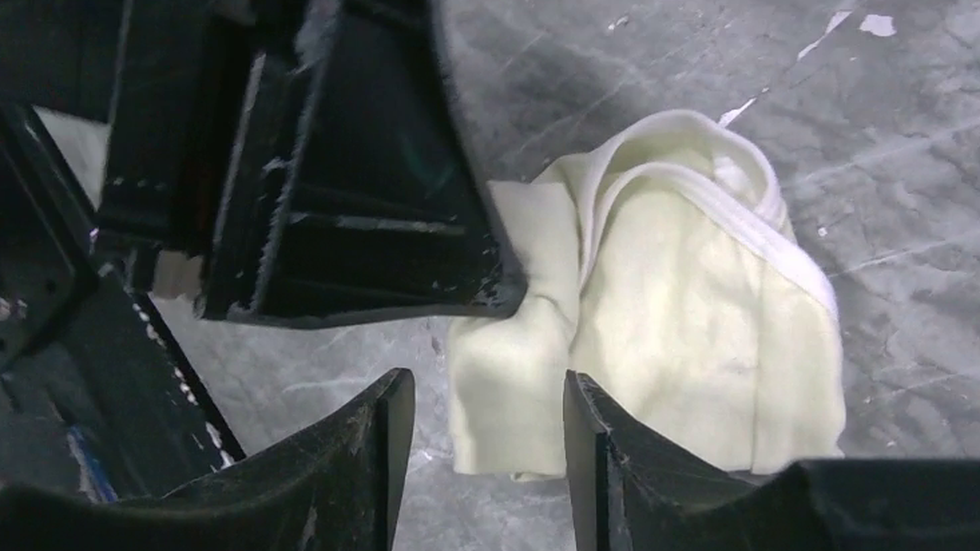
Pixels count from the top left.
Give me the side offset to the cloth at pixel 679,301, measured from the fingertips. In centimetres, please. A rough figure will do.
5 centimetres to the right

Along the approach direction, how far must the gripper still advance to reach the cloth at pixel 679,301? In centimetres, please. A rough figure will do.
about 3 centimetres

